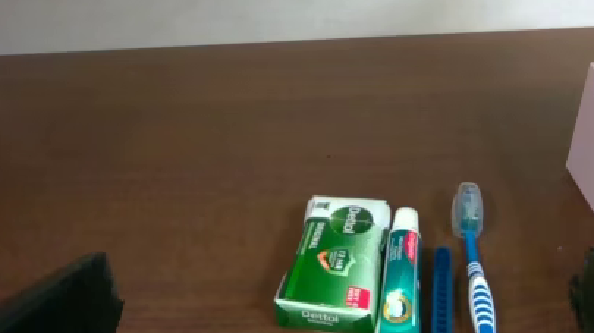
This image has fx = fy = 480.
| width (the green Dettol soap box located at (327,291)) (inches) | 2.0 |
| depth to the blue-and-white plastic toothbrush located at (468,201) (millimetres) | 325 |
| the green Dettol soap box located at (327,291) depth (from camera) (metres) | 0.264 |
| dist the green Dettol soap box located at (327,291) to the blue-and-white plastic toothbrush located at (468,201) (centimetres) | 11.8 |
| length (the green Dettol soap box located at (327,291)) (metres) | 0.084 |
